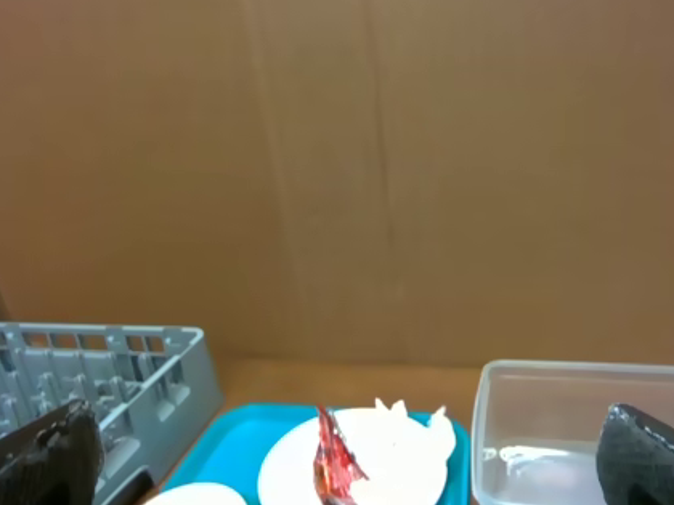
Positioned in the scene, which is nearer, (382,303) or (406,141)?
(406,141)

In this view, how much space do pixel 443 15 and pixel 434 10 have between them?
11 millimetres

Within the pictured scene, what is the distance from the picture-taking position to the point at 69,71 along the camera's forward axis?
71.9cm

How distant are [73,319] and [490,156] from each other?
762 mm

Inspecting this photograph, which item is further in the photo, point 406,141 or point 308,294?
point 308,294

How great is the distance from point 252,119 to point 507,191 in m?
0.325

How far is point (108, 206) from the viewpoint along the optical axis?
79.7cm

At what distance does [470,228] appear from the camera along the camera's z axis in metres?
0.627

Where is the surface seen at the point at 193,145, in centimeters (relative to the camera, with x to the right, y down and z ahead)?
(-19.3, -14.5, 70.1)

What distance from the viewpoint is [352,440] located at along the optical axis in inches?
22.37

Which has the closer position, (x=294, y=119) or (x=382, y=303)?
(x=294, y=119)

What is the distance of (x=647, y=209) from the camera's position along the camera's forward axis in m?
0.556

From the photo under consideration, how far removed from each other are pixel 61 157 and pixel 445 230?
22.93 inches

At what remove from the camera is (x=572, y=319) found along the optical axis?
2.078ft

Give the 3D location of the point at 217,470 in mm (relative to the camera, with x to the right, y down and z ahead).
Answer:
(-130, 238, 576)

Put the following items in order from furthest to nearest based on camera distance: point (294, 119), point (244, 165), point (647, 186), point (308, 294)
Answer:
point (308, 294) > point (244, 165) > point (294, 119) > point (647, 186)

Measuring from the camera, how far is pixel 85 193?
80.2 cm

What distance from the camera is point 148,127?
2.337ft

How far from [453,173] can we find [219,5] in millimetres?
343

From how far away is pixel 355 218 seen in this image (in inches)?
26.33

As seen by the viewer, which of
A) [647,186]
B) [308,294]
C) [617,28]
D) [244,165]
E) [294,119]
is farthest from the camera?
[308,294]

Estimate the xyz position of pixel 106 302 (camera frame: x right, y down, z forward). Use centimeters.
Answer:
(-38.6, 8.3, 88.2)

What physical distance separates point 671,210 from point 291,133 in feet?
1.448
